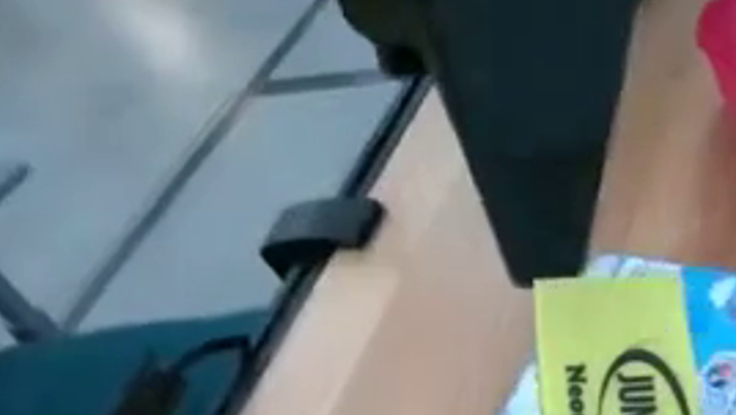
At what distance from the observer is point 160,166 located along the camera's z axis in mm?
2540

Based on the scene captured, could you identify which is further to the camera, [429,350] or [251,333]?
[251,333]

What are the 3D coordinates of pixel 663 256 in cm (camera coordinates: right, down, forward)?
(10.3, 1.7, 29.9)

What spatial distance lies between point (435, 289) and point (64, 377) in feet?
1.775

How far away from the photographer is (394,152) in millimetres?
433

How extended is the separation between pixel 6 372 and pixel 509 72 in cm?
83.2

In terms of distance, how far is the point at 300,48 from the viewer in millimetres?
2675

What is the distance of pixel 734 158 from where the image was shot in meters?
0.316

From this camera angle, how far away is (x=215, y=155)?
2.449m

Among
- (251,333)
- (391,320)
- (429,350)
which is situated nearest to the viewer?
(429,350)

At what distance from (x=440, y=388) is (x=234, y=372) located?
101mm

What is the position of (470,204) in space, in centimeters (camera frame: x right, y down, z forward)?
(4.4, -0.1, 37.4)

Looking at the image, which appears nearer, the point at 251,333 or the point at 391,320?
the point at 391,320

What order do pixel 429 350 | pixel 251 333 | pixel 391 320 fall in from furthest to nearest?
pixel 251 333 → pixel 391 320 → pixel 429 350

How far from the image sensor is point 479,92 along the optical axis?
96mm

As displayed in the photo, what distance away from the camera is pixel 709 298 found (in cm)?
24.0

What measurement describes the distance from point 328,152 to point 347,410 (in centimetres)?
187.1

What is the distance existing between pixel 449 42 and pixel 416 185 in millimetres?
308

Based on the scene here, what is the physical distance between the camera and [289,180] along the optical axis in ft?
7.146

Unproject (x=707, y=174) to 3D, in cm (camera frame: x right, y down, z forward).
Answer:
(12.5, -1.3, 31.7)

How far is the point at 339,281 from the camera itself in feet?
1.254

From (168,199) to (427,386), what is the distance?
7.018ft
